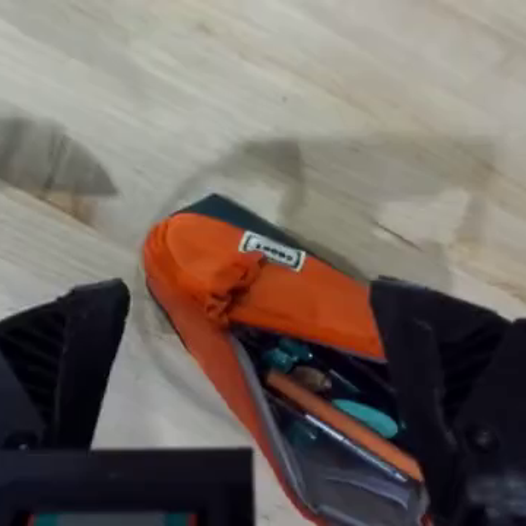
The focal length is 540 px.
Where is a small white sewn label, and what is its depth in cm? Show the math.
Location: (288, 256)
Opposite edges: (241, 240), (303, 261)
Span in the image = sqrt((303 - 241)**2 + (261 - 240)**2) = 65 px
Real span ~ 3.7 cm
Distance = focal length * real span / span in the image = 540 * 3.7 / 65 = 30.7 cm
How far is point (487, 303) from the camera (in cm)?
34.3
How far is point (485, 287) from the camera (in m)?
0.342
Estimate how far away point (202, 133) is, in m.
0.339
